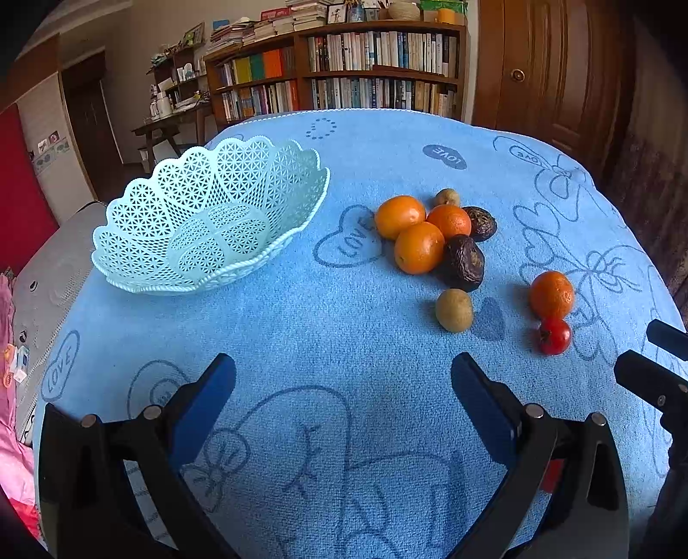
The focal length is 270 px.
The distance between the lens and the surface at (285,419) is 0.13 meters.
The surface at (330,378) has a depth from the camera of 0.15 meters.
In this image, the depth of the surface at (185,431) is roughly 0.06 meters.
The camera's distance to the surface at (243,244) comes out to 0.22 meters.
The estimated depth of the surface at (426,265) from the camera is 0.18 meters.
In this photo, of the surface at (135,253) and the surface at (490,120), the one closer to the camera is the surface at (135,253).
